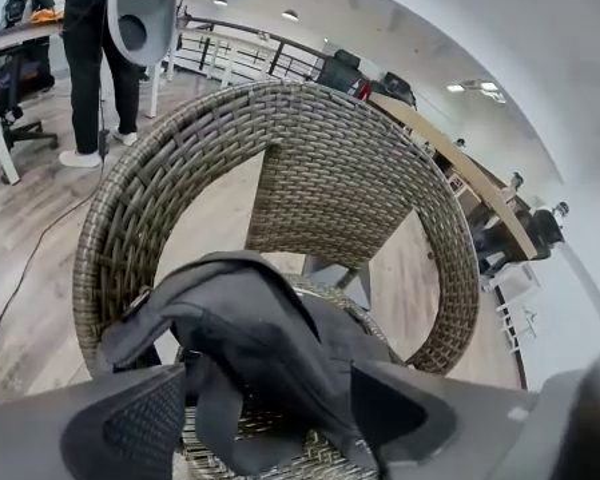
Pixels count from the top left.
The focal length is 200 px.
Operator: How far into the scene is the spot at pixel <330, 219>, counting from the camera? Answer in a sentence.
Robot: It's 34.1 cm away.
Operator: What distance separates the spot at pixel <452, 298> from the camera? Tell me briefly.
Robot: Approximately 32.7 cm.
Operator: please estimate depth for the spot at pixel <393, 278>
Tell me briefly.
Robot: Depth: 124.9 cm.
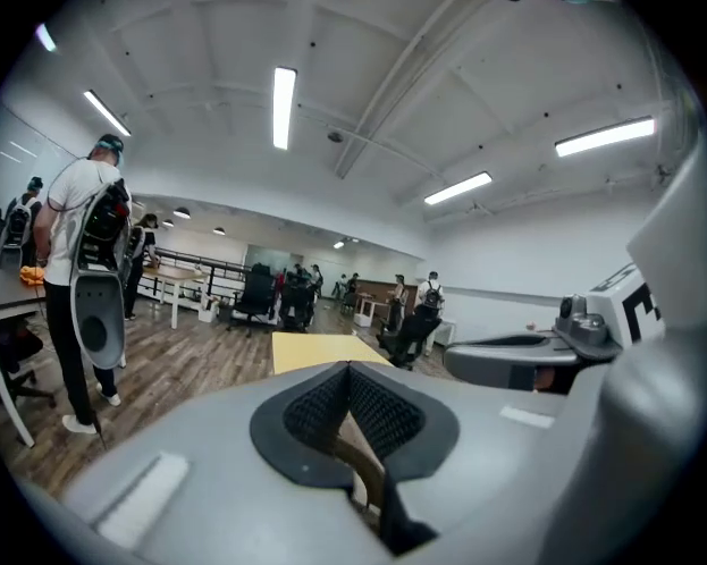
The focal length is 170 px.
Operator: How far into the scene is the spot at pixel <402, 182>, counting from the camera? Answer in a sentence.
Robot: It's 319.8 cm away.
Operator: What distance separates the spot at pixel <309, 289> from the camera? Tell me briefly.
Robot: Approximately 268.1 cm.
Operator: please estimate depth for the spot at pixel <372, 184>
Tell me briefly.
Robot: Depth: 351.9 cm.
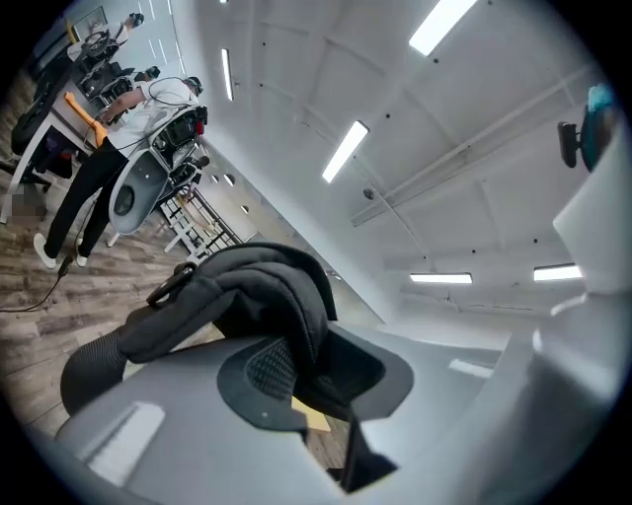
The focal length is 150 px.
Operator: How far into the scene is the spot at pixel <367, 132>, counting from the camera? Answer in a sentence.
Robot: It's 134.3 cm away.
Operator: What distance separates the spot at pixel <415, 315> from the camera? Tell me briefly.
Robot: Approximately 339.6 cm.
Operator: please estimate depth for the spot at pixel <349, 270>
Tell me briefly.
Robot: Depth: 365.2 cm.
